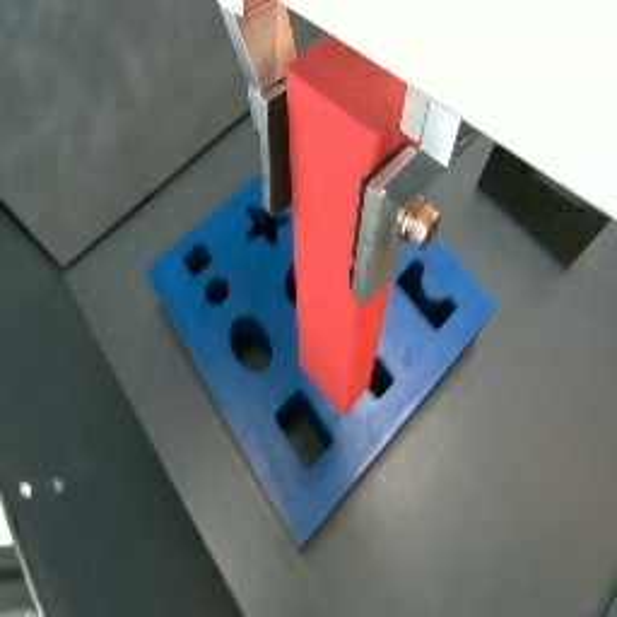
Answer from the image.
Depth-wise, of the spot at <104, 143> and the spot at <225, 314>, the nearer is the spot at <225, 314>.
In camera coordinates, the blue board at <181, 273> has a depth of 349 mm.
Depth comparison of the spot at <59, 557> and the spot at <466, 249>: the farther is the spot at <466, 249>.
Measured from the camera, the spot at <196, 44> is 437 mm away.
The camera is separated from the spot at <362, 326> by 180 mm.
